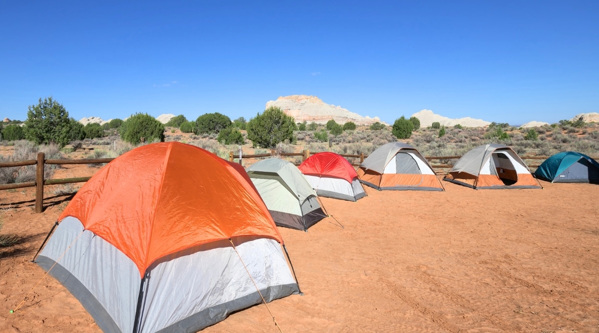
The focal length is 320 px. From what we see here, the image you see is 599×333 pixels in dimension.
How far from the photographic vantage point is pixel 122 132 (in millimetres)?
24609

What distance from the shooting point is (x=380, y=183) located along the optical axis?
12.1 metres

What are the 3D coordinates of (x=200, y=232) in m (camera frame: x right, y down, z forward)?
(-1.18, 0.79, 3.76)

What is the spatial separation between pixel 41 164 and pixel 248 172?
15.9 feet

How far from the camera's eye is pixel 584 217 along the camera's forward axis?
8.56m

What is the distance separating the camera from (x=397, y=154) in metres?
12.2

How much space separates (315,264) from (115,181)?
3369 mm

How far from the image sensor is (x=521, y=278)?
5023 millimetres

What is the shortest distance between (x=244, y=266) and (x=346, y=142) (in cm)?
2825

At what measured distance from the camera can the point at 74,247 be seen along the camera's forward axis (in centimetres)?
439

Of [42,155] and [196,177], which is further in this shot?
[42,155]

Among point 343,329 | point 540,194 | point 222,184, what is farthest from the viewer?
point 540,194

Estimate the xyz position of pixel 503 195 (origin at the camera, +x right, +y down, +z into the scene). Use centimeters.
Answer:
(745, 106, 1151)

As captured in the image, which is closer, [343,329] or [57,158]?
[343,329]

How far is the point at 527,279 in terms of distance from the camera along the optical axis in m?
4.99

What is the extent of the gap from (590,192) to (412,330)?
41.5ft

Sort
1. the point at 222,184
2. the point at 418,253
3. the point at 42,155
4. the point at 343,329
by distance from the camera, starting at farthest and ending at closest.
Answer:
1. the point at 42,155
2. the point at 418,253
3. the point at 222,184
4. the point at 343,329

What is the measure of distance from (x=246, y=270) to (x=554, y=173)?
15459mm

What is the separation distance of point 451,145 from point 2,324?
1134 inches

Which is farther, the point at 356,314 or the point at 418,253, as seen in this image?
the point at 418,253

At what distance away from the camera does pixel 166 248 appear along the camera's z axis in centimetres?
350

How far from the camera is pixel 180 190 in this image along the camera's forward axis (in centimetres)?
394

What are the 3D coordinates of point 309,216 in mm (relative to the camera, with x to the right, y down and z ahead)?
(249, 1225, 7656)
